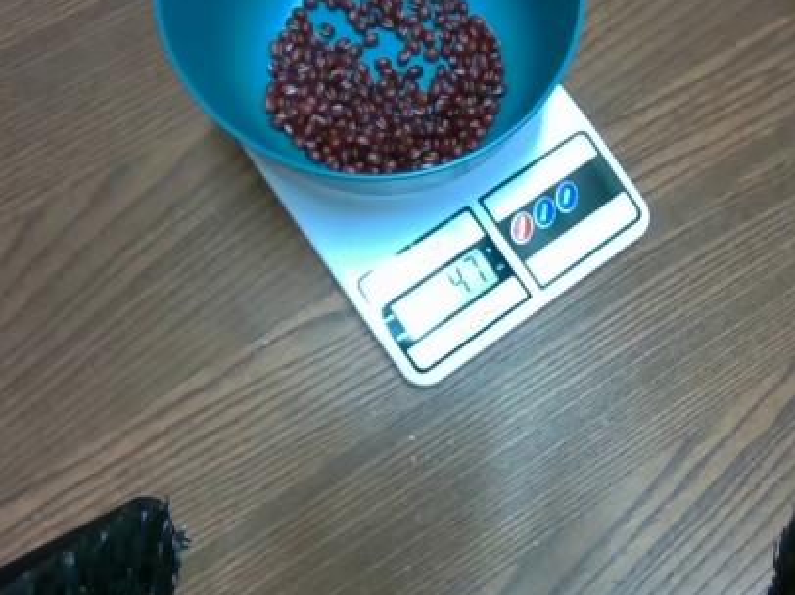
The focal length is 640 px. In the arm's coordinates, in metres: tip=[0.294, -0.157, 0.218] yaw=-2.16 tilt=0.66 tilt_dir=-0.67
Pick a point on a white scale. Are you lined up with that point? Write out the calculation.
White scale: at (333, 226)
Going straight down, the gripper lands at: (454, 469)
Gap right in the picture ≈ -0.062 m
Gap up in the picture ≈ 0.116 m
Picture right, in the arm's axes = (cos(yaw), sin(yaw)) = (cos(-2.16), sin(-2.16)) = (-0.556, -0.831)
Picture up, in the arm's axes = (-sin(yaw), cos(yaw)) = (0.831, -0.556)
Move = gap right × picture right + gap up × picture up = -0.062 × (-0.556, -0.831) + 0.116 × (0.831, -0.556) = (0.131, -0.013) m
Goal = tip + move = (0.294, -0.157) + (0.131, -0.013) = (0.425, -0.170) m
Distance to move = √(0.131² + (-0.013)²) = 0.132 m
Lined up (within 0.02 m)? 0.132 ≥ 0.02, so no
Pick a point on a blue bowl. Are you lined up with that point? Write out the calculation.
Blue bowl: at (208, 22)
Going straight down, the gripper lands at: (454, 469)
Gap right in the picture ≈ -0.109 m
Gap up in the picture ≈ 0.185 m
Picture right, in the arm's axes = (cos(yaw), sin(yaw)) = (cos(-2.16), sin(-2.16)) = (-0.556, -0.831)
Picture up, in the arm's axes = (-sin(yaw), cos(yaw)) = (0.831, -0.556)
Move = gap right × picture right + gap up × picture up = -0.109 × (-0.556, -0.831) + 0.185 × (0.831, -0.556) = (0.214, -0.012) m
Goal = tip + move = (0.294, -0.157) + (0.214, -0.012) = (0.508, -0.169) m
Distance to move = √(0.214² + (-0.012)²) = 0.214 m
Lined up (within 0.02 m)? 0.214 ≥ 0.02, so no
